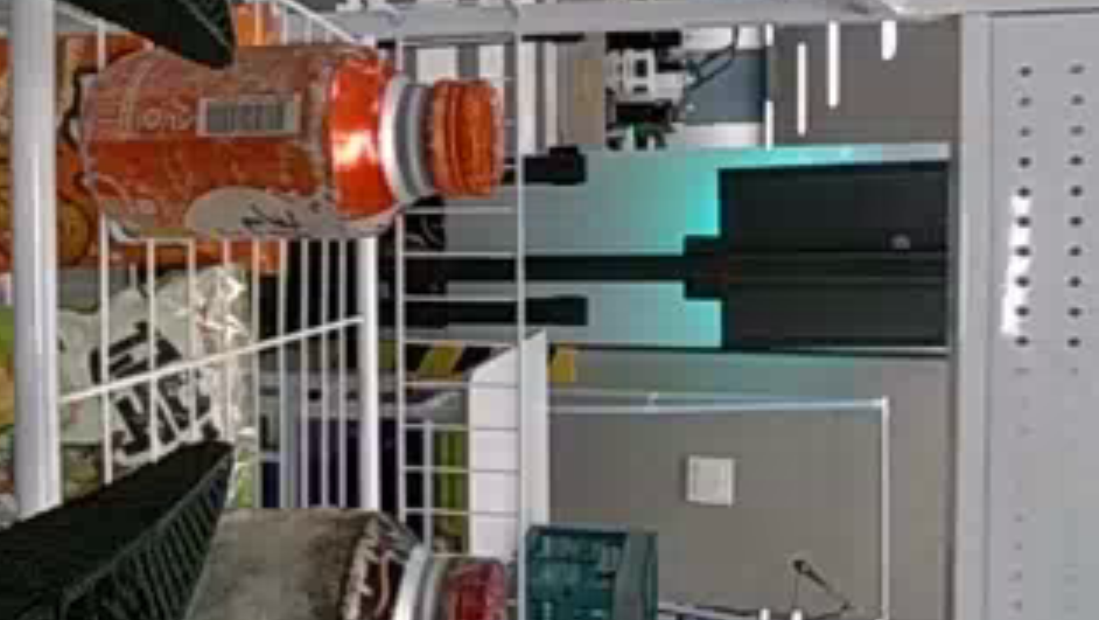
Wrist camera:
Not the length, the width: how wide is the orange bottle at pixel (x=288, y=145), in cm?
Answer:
5.9
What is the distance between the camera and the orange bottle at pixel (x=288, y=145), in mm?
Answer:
224
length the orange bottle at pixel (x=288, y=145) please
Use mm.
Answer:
131
